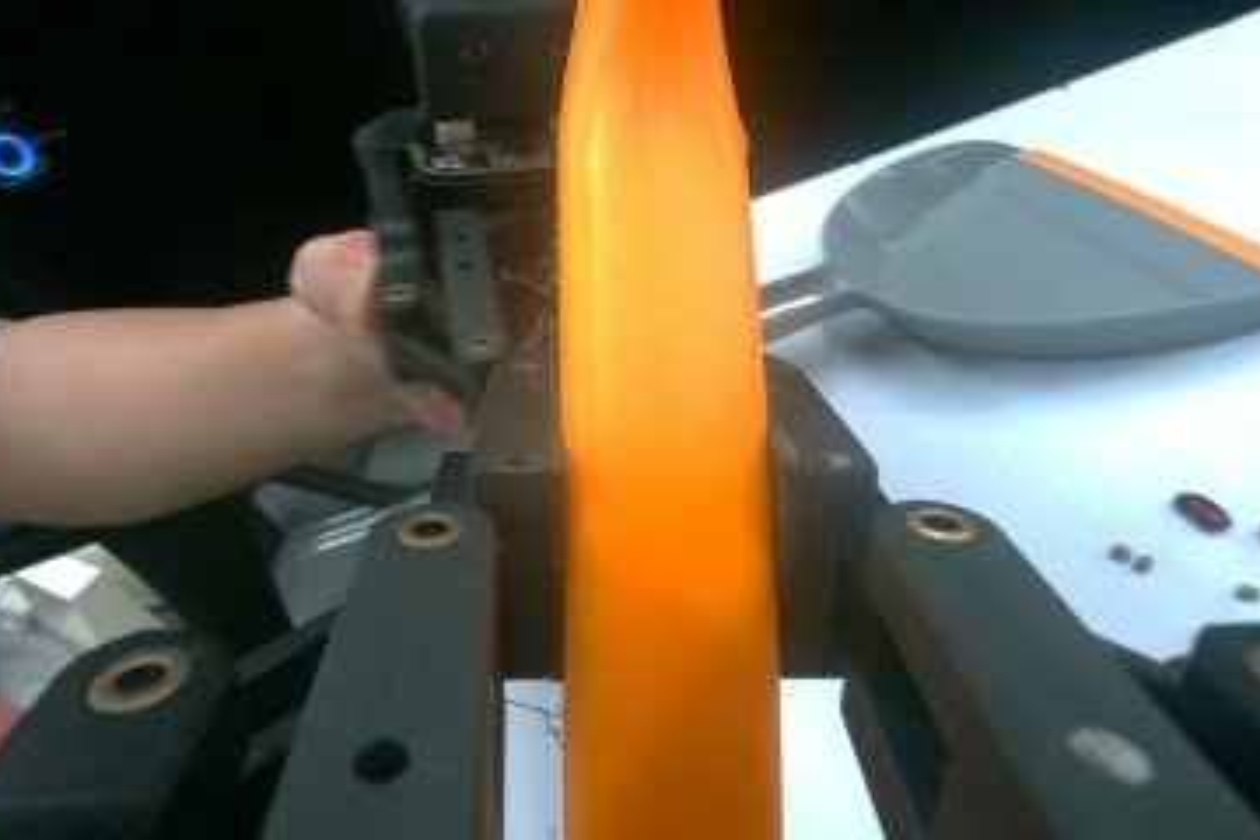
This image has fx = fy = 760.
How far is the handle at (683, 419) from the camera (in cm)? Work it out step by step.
True span ≈ 2.3 cm
Edges: (560, 421), (767, 418)
Span in pixels = √((767 - 560)² + (421 - 418)²) = 207 px
Distance from the camera = focal length × true span / span in pixels = 760 × 2.3 / 207 = 8.4 cm
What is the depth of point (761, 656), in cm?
8.1
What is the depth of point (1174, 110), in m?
0.390
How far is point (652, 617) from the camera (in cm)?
8.0
